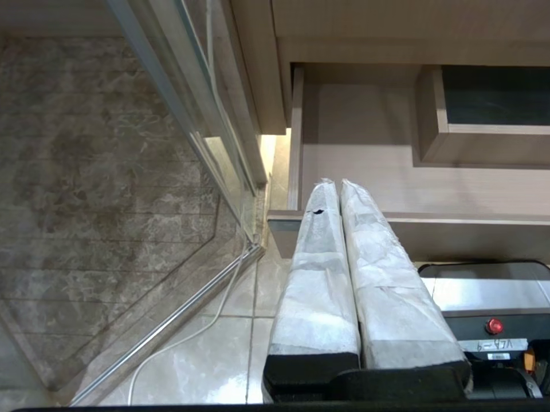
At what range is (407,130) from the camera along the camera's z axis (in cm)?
67.7

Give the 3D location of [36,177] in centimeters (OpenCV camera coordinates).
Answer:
(-58.7, -7.0, 95.5)

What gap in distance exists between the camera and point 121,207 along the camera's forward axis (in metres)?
0.904

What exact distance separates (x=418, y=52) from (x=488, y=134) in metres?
0.171

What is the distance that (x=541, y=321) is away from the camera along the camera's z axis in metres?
0.573

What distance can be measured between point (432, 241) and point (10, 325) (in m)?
0.877

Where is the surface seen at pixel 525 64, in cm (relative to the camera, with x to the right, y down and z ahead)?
(37.5, -21.3, 52.3)

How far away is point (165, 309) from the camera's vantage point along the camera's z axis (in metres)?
0.804

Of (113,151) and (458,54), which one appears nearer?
(458,54)

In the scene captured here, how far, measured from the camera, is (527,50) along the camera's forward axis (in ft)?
1.627

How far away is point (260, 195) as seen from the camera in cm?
87.2

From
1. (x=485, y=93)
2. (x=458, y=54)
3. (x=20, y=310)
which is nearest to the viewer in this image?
(x=458, y=54)

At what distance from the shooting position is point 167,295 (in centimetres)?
81.6

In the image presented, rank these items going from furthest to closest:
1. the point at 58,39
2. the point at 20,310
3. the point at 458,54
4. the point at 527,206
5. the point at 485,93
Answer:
the point at 58,39 > the point at 20,310 > the point at 485,93 > the point at 527,206 > the point at 458,54

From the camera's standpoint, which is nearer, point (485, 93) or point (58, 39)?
point (485, 93)

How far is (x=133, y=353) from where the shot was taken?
2.518ft

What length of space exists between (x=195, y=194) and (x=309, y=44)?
49.5 cm

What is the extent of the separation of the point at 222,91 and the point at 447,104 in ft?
1.469

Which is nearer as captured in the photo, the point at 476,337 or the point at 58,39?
the point at 476,337

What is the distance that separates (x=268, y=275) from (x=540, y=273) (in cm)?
53.0

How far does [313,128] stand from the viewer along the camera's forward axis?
70.1cm

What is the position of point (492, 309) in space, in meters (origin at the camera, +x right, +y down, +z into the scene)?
(0.366, 0.175, 0.589)

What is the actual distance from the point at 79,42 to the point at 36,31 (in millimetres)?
136
